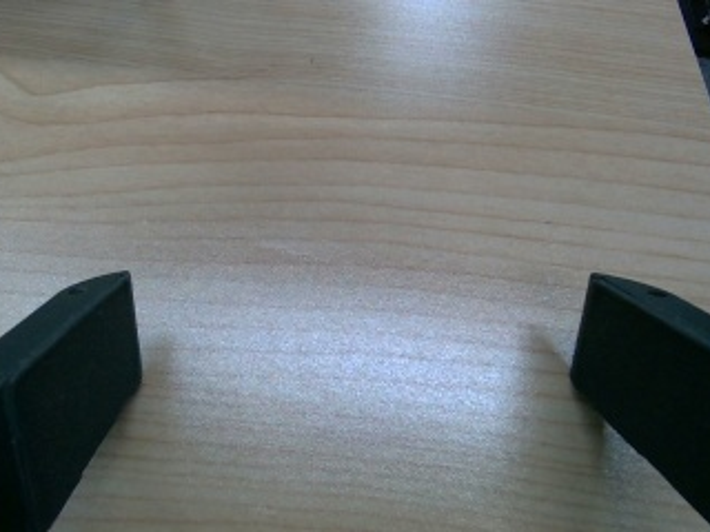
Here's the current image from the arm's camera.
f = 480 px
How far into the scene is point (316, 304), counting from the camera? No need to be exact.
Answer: 11 cm.
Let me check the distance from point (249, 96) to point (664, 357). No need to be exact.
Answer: 11 cm.
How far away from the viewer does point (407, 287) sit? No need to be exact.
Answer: 11 cm.
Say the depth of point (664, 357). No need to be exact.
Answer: 7 cm.
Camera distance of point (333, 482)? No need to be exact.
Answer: 9 cm.
